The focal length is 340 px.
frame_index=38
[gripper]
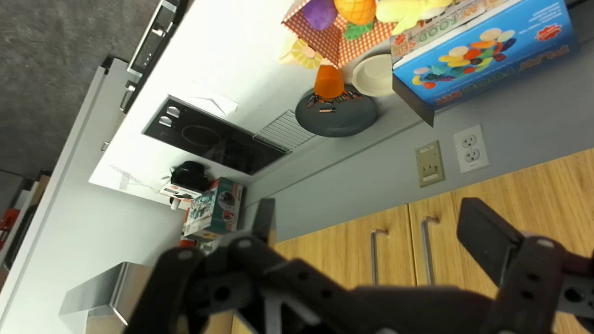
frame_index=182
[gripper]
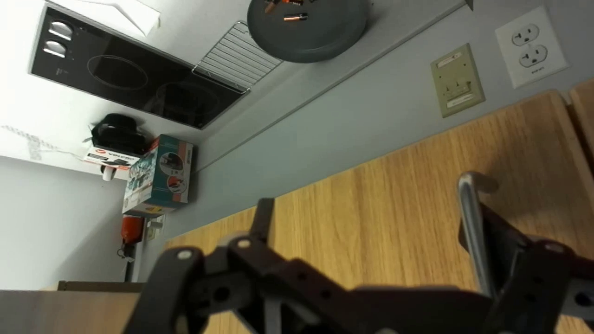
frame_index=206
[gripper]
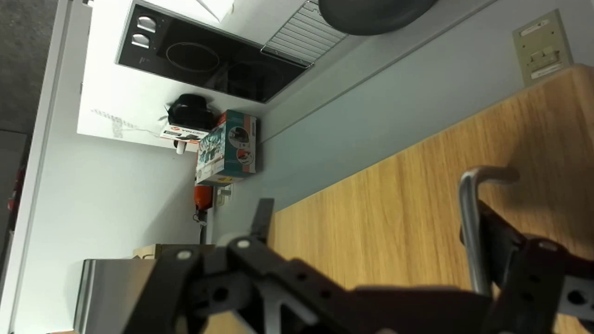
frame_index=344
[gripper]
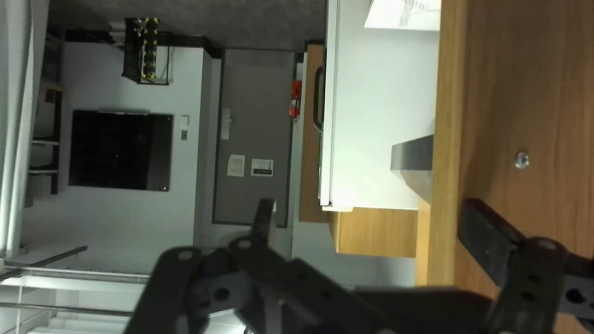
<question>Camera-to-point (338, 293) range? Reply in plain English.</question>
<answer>8.6 cm, roughly.</answer>
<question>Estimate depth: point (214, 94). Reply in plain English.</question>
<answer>Estimated at 449.6 cm.</answer>
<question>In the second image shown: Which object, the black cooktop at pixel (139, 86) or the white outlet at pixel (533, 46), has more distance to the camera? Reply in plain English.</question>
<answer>The black cooktop.</answer>
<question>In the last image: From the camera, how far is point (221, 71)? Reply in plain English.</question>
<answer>The depth is 454.4 cm.</answer>
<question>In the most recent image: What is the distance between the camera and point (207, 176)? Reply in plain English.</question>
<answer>About 441.6 cm from the camera.</answer>
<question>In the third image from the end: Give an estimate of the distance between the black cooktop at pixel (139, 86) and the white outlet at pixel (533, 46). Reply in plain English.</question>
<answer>roughly 92.5 cm</answer>
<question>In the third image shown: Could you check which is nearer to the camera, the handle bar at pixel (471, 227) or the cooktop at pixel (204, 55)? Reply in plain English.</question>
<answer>The handle bar is closer to the camera.</answer>
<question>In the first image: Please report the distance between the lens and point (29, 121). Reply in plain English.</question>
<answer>Looks like 295.4 cm.</answer>
